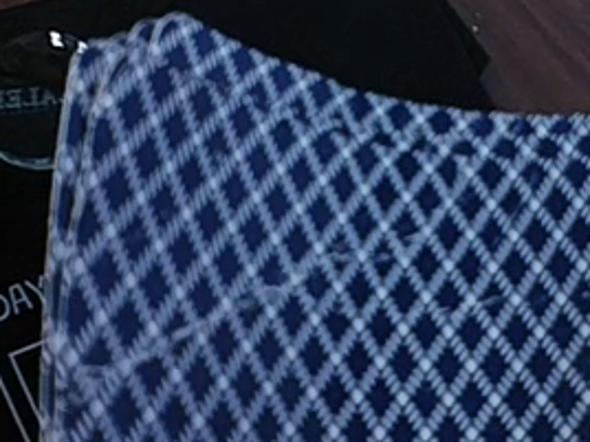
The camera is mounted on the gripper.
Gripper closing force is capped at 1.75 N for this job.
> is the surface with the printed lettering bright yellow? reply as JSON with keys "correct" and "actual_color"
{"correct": false, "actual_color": "black"}
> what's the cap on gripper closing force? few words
1.75 N
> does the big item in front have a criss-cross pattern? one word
Yes
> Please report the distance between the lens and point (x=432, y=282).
0.061 metres.
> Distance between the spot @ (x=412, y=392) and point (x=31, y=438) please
0.238 metres.
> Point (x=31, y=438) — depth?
0.259 metres.
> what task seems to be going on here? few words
Probably handling a patterned, layered item
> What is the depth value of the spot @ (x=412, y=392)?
0.057 metres.
